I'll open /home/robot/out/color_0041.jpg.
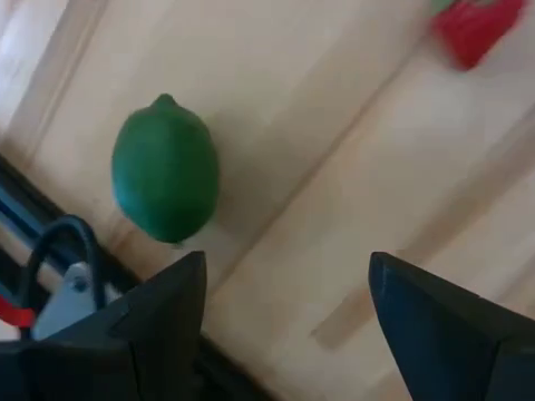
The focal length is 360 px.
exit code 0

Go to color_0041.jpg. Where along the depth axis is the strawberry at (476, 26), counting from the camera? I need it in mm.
139mm
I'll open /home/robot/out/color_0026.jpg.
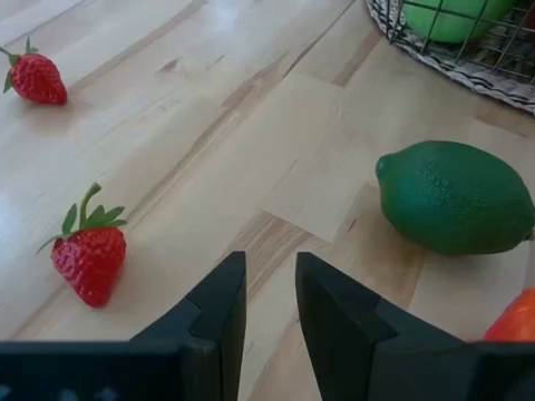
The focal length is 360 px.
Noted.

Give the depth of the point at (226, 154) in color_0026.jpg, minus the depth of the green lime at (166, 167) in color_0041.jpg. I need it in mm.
72mm
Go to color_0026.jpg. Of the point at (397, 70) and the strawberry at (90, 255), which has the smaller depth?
the strawberry at (90, 255)
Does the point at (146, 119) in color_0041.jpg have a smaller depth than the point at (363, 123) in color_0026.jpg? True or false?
true
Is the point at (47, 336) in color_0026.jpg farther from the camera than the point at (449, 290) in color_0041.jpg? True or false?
true
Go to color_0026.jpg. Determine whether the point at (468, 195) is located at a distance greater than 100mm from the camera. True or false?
true
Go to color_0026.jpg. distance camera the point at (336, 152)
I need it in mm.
229mm
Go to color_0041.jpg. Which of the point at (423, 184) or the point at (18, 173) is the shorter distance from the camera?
the point at (423, 184)
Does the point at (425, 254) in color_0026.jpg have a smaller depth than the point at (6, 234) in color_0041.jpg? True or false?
true
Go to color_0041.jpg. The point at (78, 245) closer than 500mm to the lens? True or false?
true
